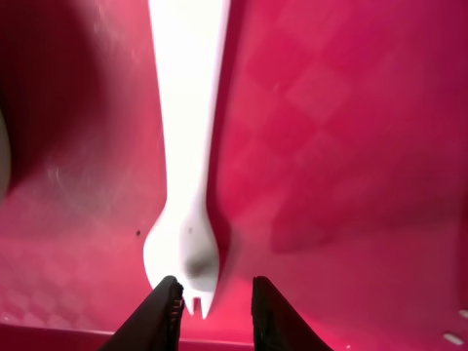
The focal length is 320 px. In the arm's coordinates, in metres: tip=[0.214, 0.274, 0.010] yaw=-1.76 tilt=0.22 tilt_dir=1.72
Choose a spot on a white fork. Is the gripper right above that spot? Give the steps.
White fork: pixel (184, 234)
Where the gripper would land: (226, 249)
Offset right in the picture ≈ -0.014 m
Offset up in the picture ≈ 0.005 m
Picture right, in the arm's axes = (cos(yaw), sin(yaw)) = (cos(-1.76), sin(-1.76)) = (-0.188, -0.982)
Picture up, in the arm's axes = (-sin(yaw), cos(yaw)) = (0.982, -0.188)
Move = offset right · picture right + offset up · picture up = -0.014 · (-0.188, -0.982) + 0.005 · (0.982, -0.188) = (0.008, 0.013) m
Target = tip + move = (0.214, 0.274) + (0.008, 0.013) = (0.222, 0.287) m
Distance to move = √(0.008² + 0.013²) = 0.015 m
Lined up (within 0.02 m)? 0.015 < 0.02, so yes
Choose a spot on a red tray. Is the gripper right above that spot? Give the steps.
Red tray: pixel (345, 146)
Where the gripper would land: (226, 249)
Offset right in the picture ≈ 0.032 m
Offset up in the picture ≈ 0.043 m
Picture right, in the arm's axes = (cos(yaw), sin(yaw)) = (cos(-1.76), sin(-1.76)) = (-0.188, -0.982)
Picture up, in the arm's axes = (-sin(yaw), cos(yaw)) = (0.982, -0.188)
Move = offset right · picture right + offset up · picture up = 0.032 · (-0.188, -0.982) + 0.043 · (0.982, -0.188) = (0.036, -0.040) m
Target = tip + move = (0.214, 0.274) + (0.036, -0.040) = (0.250, 0.234) m
Distance to move = √(0.036² + (-0.040)²) = 0.054 m
Lined up (within 0.02 m)? 0.054 ≥ 0.02, so no
